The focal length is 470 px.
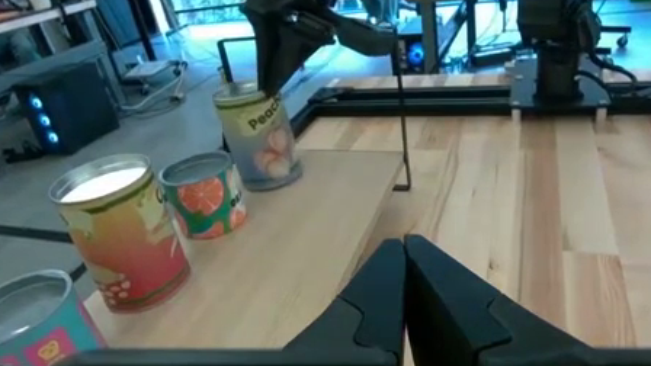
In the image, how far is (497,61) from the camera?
2.72 meters

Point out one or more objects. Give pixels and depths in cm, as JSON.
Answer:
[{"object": "peach-label can", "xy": [259, 128], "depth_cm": 46.5}]

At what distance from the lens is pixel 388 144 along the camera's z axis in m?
0.64

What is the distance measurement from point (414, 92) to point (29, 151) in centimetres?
316.0

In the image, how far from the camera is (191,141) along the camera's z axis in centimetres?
295.3

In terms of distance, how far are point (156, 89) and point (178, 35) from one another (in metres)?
1.34

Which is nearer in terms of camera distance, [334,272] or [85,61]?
[334,272]

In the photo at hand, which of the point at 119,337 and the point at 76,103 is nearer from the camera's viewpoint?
the point at 119,337

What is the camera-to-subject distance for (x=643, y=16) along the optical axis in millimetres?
3563

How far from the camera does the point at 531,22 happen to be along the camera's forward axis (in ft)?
1.89

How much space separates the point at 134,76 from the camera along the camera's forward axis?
3.85m

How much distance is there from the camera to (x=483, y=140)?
60.3cm

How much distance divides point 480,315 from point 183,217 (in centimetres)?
39.4

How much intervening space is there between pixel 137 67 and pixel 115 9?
567mm

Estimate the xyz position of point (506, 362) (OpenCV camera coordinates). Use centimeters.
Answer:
(2.0, 2.0, 5.1)

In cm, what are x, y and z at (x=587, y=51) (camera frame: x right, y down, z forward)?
(34.1, -17.1, 58.4)

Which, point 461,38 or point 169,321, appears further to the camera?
point 461,38

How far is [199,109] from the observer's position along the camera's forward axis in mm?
3469
